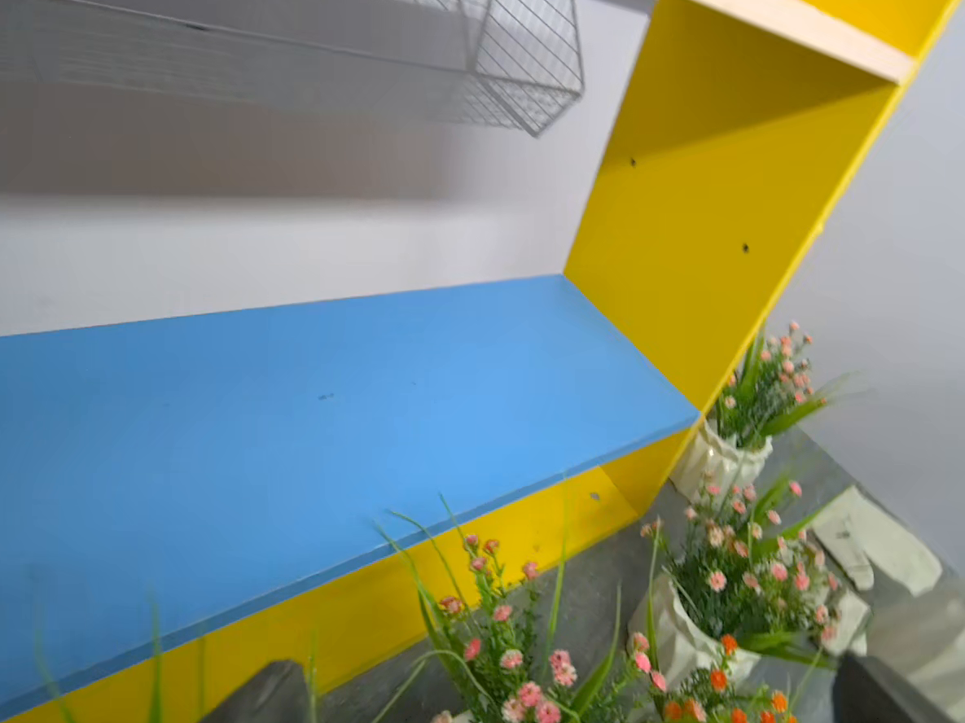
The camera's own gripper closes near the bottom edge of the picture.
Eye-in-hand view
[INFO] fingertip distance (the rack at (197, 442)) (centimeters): 27.9
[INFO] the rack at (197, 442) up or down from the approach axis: down
